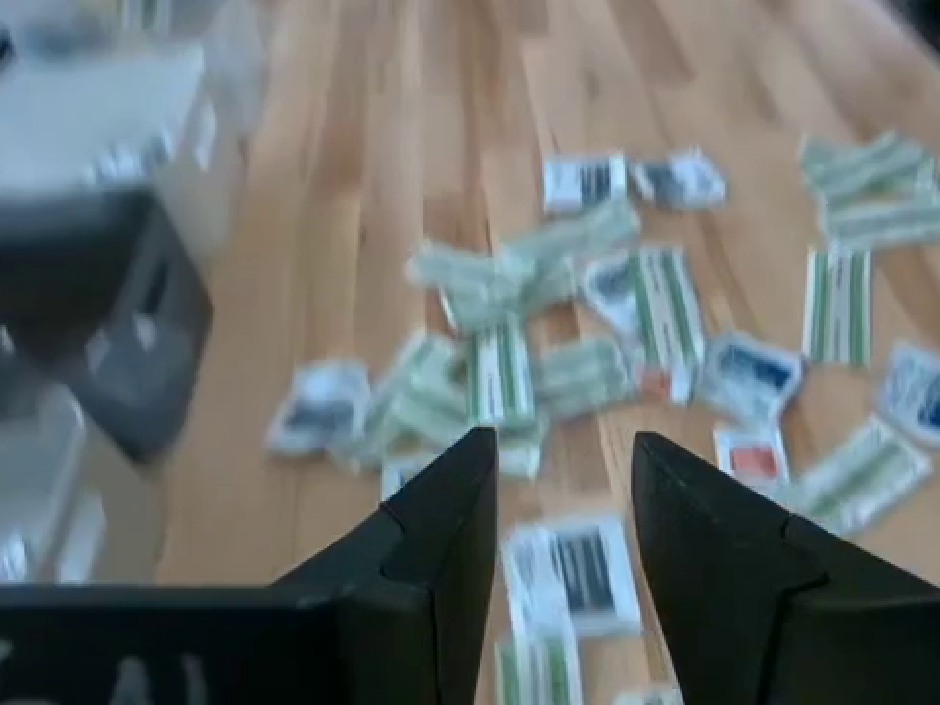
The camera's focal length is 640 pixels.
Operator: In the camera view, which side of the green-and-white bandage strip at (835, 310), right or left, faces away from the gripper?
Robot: right
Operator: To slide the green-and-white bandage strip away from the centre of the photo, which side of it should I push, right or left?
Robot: left
